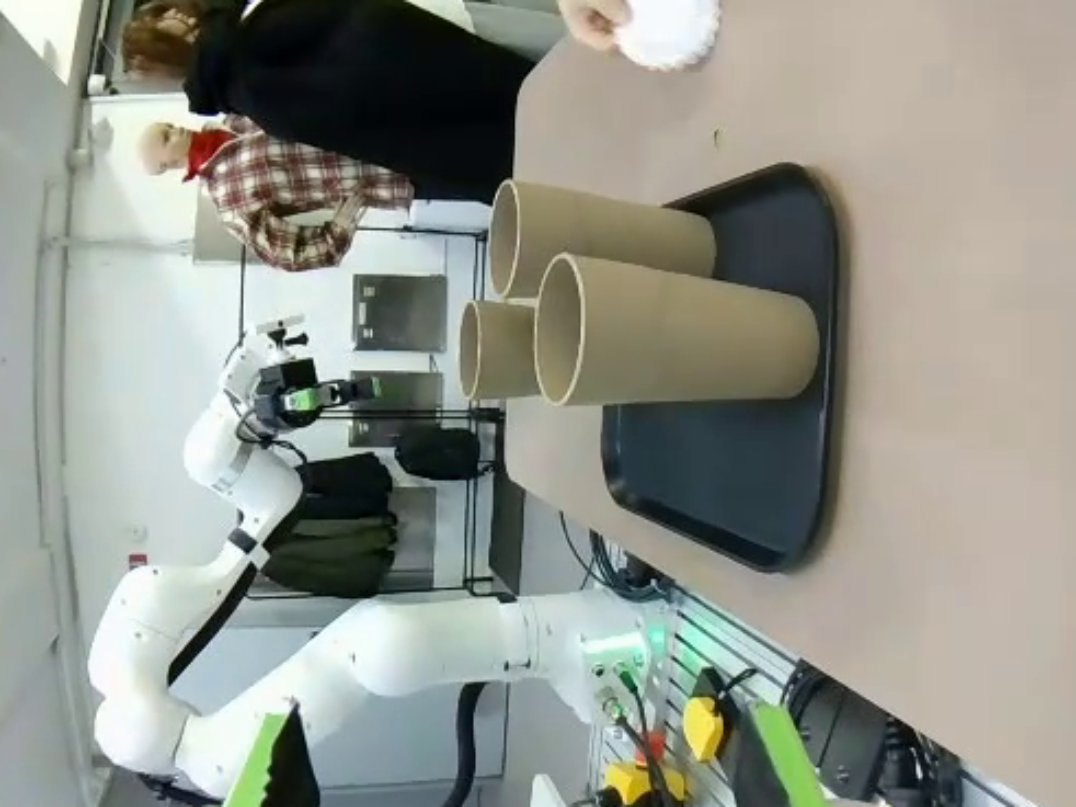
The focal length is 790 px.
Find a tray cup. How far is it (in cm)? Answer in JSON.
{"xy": [623, 332], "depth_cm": 40.4}
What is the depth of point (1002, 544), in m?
0.318
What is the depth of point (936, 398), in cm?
35.8
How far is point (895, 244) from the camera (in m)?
0.378
